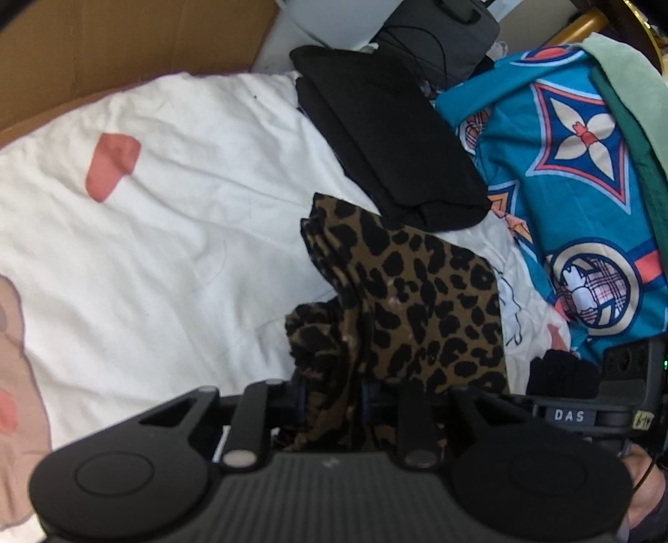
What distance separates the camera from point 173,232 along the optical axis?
215 mm

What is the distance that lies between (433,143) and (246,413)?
42.8cm

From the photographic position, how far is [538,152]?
37.5cm

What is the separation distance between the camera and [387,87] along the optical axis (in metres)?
0.369

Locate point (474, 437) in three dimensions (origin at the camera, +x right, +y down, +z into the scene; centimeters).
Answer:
(3.6, 3.5, 6.5)

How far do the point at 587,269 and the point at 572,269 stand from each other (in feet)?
0.097

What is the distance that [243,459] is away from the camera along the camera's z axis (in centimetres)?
6.0

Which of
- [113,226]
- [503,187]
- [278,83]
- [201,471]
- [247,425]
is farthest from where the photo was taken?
[503,187]

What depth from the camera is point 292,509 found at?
4.6 cm

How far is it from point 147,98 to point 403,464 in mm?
357

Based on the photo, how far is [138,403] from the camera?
0.165 meters

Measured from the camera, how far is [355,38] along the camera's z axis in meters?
0.359

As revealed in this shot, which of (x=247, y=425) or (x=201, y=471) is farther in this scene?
(x=247, y=425)

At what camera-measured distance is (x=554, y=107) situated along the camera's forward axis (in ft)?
0.999

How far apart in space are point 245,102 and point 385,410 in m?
0.329

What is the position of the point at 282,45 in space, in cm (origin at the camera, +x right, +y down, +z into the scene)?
(-6.4, -34.0, 31.5)

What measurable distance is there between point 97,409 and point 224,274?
13.9 centimetres

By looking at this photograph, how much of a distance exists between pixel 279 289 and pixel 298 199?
0.303 feet

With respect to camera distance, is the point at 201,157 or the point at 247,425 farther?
the point at 201,157

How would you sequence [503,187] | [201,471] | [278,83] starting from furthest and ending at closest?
[503,187]
[278,83]
[201,471]

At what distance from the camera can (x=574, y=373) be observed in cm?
38.2

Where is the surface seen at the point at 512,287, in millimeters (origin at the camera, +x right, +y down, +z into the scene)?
(286, -11, 421)

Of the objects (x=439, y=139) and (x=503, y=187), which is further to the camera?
(x=503, y=187)
